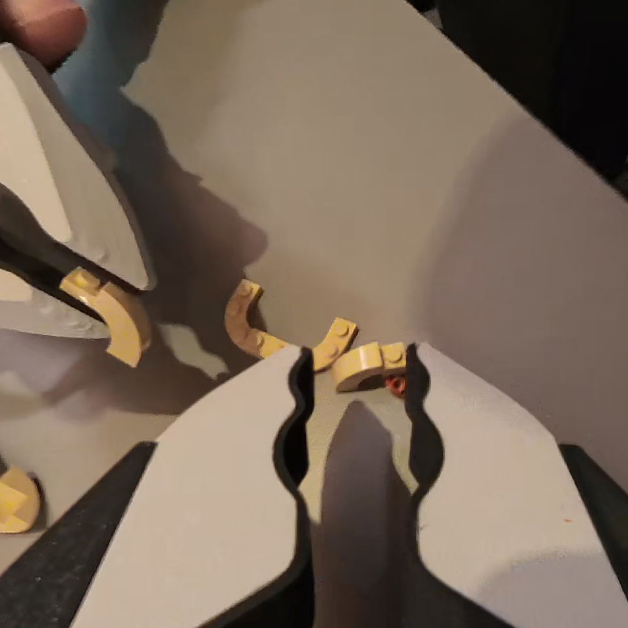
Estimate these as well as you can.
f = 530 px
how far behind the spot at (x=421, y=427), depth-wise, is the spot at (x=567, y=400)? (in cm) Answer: About 5.9 cm further away.
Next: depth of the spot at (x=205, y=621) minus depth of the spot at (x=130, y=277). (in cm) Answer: I'd say -7.8 cm.
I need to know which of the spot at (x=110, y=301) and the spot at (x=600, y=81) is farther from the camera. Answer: It would be the spot at (x=600, y=81).
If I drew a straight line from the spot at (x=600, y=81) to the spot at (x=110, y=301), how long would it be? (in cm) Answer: Somewhere around 18.0 cm.
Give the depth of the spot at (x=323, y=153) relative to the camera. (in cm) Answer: Close to 22.4 cm.
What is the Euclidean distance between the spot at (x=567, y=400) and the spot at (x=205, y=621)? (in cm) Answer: About 13.2 cm.
